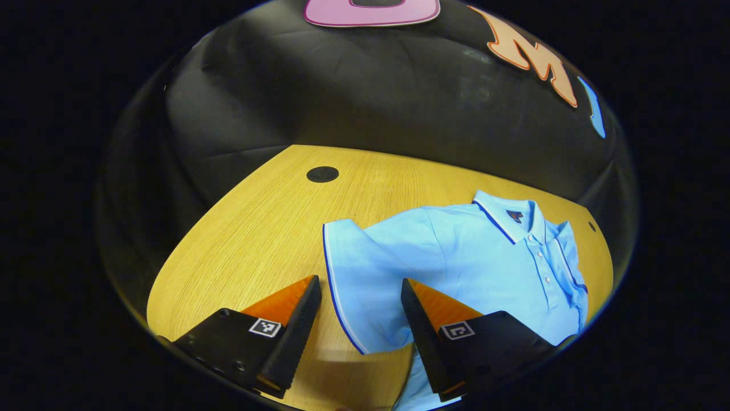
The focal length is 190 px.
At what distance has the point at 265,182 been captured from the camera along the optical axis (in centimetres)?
27.6

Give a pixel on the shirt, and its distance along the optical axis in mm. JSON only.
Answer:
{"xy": [456, 257], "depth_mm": 182}

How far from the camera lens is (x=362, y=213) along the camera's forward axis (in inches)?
9.25

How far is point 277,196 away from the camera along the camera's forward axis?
250mm

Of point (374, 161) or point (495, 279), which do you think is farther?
point (374, 161)

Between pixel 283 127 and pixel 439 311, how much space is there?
1.504 ft

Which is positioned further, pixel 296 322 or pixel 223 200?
pixel 223 200

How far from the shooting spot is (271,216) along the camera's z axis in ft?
0.71

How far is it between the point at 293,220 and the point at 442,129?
330 millimetres

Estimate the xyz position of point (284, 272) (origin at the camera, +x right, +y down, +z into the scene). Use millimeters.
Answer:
(-78, 68, 157)

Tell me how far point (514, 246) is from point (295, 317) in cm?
26.9

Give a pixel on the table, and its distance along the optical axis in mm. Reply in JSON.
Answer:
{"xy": [256, 228], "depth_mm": 196}

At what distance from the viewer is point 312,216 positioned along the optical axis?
0.22 metres

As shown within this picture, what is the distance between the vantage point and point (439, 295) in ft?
0.36

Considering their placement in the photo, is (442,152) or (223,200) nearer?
(223,200)

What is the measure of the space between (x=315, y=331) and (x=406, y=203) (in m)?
0.22

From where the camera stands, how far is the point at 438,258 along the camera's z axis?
18.1 cm

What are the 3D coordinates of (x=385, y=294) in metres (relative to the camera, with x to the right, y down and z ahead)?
(0.018, 0.082, 0.140)

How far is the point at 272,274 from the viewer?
15.2 centimetres
